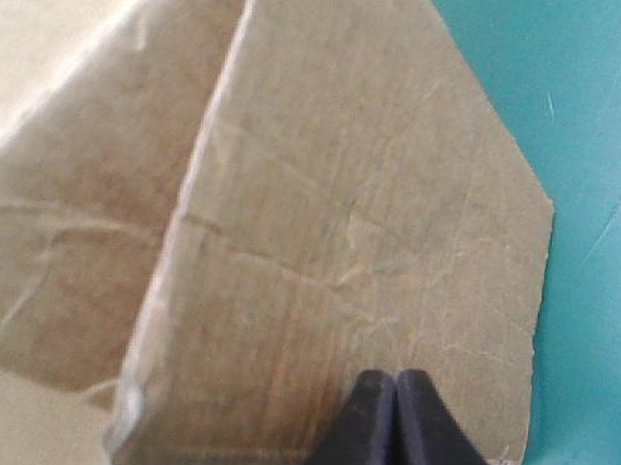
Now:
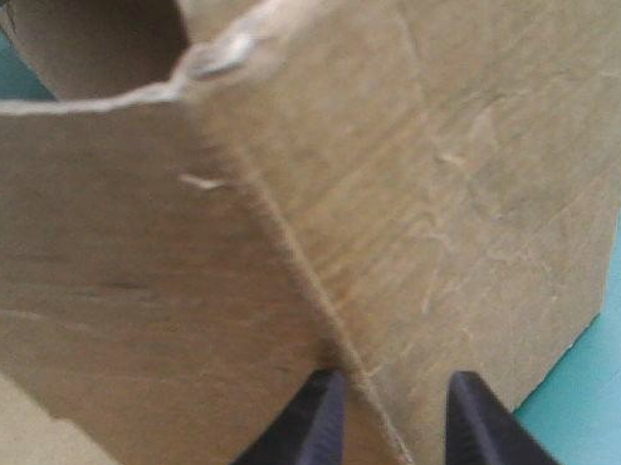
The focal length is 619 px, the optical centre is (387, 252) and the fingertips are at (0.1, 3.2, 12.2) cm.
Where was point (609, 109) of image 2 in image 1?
[451, 107]
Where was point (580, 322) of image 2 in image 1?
[542, 236]
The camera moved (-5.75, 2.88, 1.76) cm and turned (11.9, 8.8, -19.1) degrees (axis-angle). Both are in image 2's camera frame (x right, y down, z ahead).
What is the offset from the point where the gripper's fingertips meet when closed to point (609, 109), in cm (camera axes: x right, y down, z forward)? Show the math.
In image 1: (451, 107)
Lens distortion: small
Corrected for the turn = (451, 107) rotated by (-11.9, -8.8, 19.1) degrees = (378, 249)
Shift in x = 378 − 609 = -231 px
Pixels from centre = 378 − 387 = -9 px
Depth = (focal length × move right − pixels from centre × move ahead) / shift = (619 × (-5.75) − (-9) × 1.76) / (-231) = (-3559.25 − (-15.84)) / (-231) = -3543.41 / (-231) = 15.3 cm
Right of the camera = (x − centre x) × depth / focal length = (609 − 387) × 15.3 / 619 = 5.5 cm
Down from the camera = (y − centre y) × depth / focal length = (109 − 252) × 15.3 / 619 = -3.5 cm
From the fingertips = (right, down, depth) − fingertips = (5.5, -3.5, 15.3) − (0.1, 3.2, 12.2) = (5.4, -6.7, 3.1) cm
Between the fingers? no
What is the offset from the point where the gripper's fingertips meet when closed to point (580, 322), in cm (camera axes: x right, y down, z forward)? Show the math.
In image 1: (542, 236)
Lens distortion: small
Corrected for the turn = (542, 236) rotated by (-11.9, -8.8, 19.1) degrees = (423, 399)
Shift in x = 423 − 580 = -157 px
Pixels from centre = 423 − 387 = 36 px
Depth = (focal length × move right − pixels from centre × move ahead) / shift = (619 × (-5.75) − 36 × 1.76) / (-157) = (-3559.25 − 63.36) / (-157) = -3622.61 / (-157) = 23.1 cm
Right of the camera = (x − centre x) × depth / focal length = (580 − 387) × 23.1 / 619 = 7.2 cm
Down from the camera = (y − centre y) × depth / focal length = (322 − 252) × 23.1 / 619 = 2.6 cm
From the fingertips = (right, down, depth) − fingertips = (7.2, 2.6, 23.1) − (0.1, 3.2, 12.2) = (7.1, -0.6, 10.9) cm
Between the fingers? no
